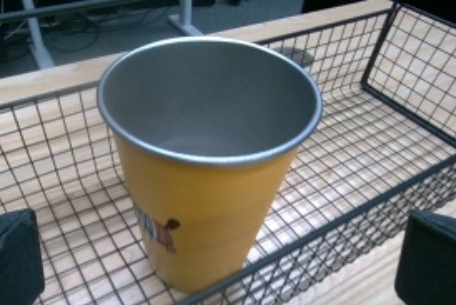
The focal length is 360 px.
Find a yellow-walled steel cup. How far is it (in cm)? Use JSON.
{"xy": [208, 104], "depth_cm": 18.4}
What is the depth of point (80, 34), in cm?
179.7
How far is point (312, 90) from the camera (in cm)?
14.0
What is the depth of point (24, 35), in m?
1.795
